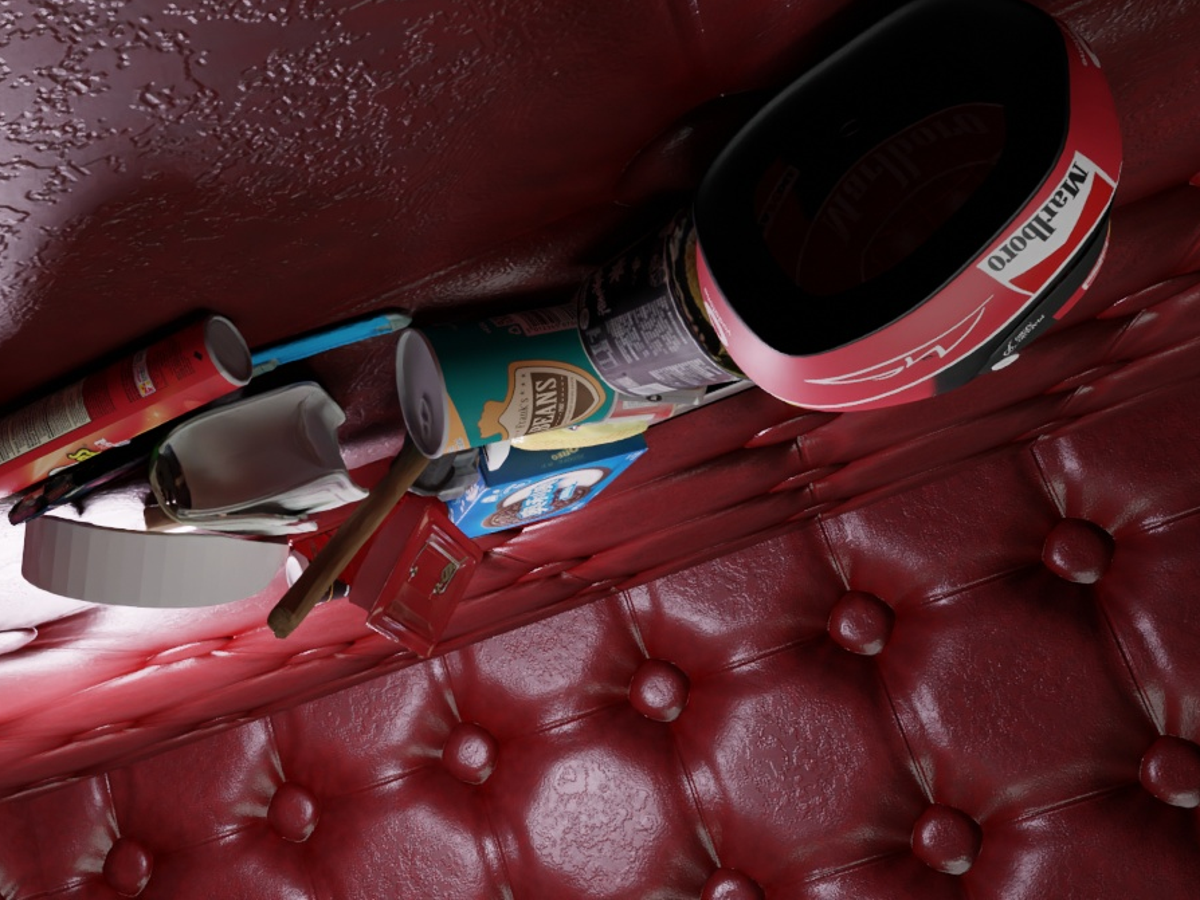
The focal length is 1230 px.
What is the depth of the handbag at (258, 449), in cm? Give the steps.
Edges: (151, 491), (366, 491)
Actual size parallel to the image plane ≈ 17.0 cm
Size in the image = 366 - 151 = 215 px
Distance from the camera = focal length * actual size / size in the image = 1230 * 17.0 / 215 = 97.3 cm
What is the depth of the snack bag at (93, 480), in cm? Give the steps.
Edges: (7, 517), (163, 435)
Actual size parallel to the image plane ≈ 13.2 cm
Size in the image = sqrt((163 - 7)^2 + (517 - 435)^2) = 176 px
Distance from the camera = focal length * actual size / size in the image = 1230 * 13.2 / 176 = 92.2 cm
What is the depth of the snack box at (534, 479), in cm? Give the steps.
Edges: (446, 501), (640, 456)
Actual size parallel to the image plane ≈ 22.7 cm
Size in the image = sqrt((640 - 446)^2 + (501 - 456)^2) = 199 px
Distance from the camera = focal length * actual size / size in the image = 1230 * 22.7 / 199 = 140.3 cm
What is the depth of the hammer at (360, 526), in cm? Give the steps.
Edges: (420, 450), (275, 635)
Actual size parallel to the image plane ≈ 18.0 cm
Size in the image = sqrt((420 - 275)^2 + (635 - 450)^2) = 235 px
Distance from the camera = focal length * actual size / size in the image = 1230 * 18.0 / 235 = 94.2 cm
